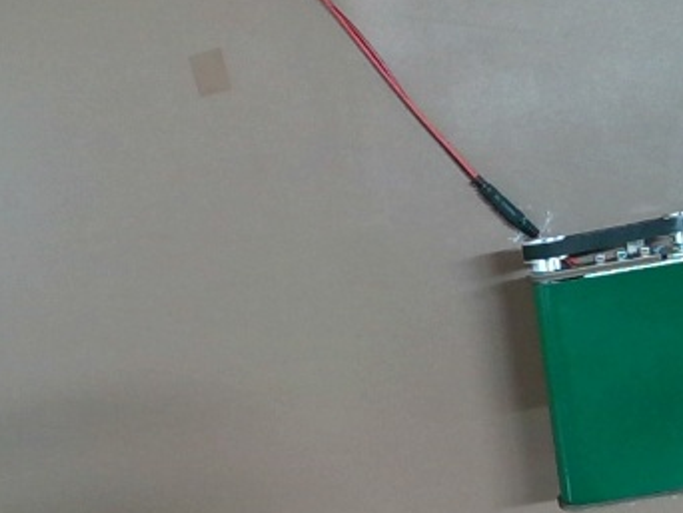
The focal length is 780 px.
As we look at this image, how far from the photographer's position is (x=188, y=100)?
21.72 inches

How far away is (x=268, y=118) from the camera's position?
0.554 meters

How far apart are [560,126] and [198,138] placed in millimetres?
255

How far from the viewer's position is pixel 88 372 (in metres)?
0.558

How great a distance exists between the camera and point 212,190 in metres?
0.555

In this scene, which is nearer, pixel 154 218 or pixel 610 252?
pixel 610 252

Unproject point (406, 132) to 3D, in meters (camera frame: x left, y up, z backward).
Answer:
(-0.045, 0.086, -0.557)

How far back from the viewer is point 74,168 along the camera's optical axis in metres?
0.552

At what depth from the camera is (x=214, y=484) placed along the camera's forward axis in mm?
565

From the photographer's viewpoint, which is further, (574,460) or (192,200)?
(192,200)

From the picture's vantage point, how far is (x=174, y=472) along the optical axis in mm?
563

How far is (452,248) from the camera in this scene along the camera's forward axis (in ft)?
1.842

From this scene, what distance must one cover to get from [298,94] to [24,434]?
321 millimetres

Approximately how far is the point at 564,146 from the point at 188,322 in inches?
11.64

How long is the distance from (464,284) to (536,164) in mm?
98

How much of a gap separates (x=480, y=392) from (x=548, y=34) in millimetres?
257

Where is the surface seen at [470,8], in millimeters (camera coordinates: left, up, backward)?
(-88, 170, -554)

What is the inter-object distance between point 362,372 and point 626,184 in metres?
0.230

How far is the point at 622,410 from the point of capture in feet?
1.637

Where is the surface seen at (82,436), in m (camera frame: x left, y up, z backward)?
(0.193, -0.134, -0.560)
